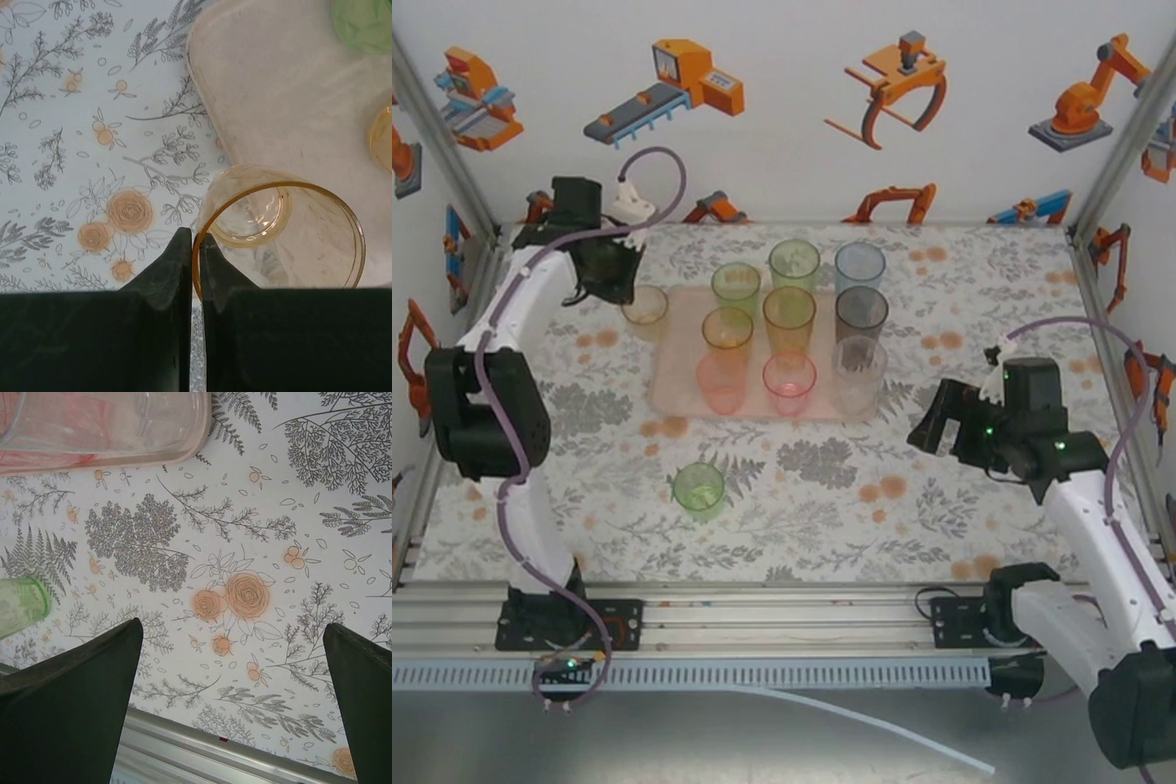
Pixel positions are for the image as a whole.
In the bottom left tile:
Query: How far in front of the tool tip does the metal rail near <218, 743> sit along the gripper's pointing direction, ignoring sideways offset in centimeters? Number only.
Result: 0.6
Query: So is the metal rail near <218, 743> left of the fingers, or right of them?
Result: left
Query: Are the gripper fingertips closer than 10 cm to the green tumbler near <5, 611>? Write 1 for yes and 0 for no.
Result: 0
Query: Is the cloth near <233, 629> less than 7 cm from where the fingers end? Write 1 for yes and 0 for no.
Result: 0
